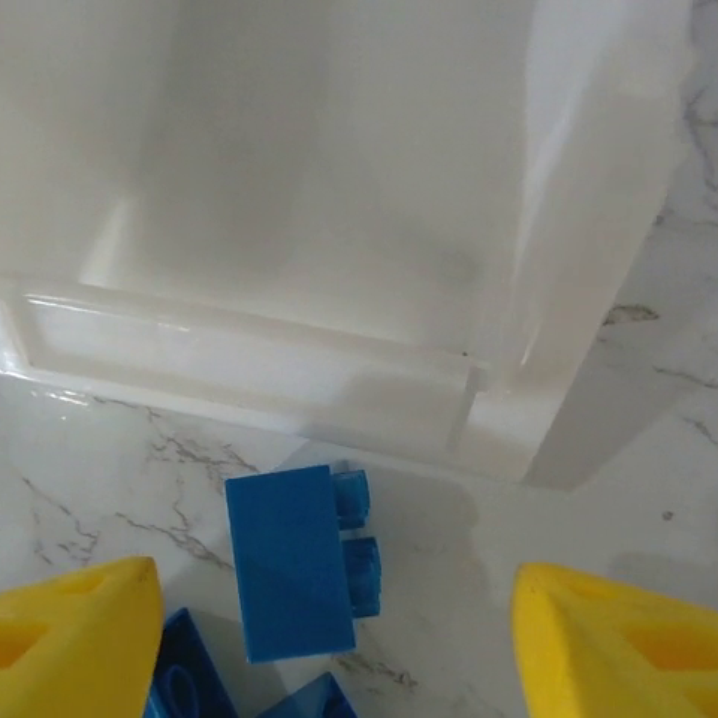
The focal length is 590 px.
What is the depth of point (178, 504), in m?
0.153
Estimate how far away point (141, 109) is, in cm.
16.1
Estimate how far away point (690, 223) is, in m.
0.151
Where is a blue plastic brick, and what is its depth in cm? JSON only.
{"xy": [186, 684], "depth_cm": 13.1}
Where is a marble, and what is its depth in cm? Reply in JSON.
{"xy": [667, 482], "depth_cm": 14.3}
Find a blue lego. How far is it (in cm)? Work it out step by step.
Position in the image: (308, 582)
Opposite edges: (295, 470), (319, 653)
Apparent span = √((319 - 295)² + (653 - 470)²) = 185 px
Real span ≈ 3.1 cm
Distance from the camera = focal length · real span / apparent span = 590 · 3.1 / 185 = 9.9 cm
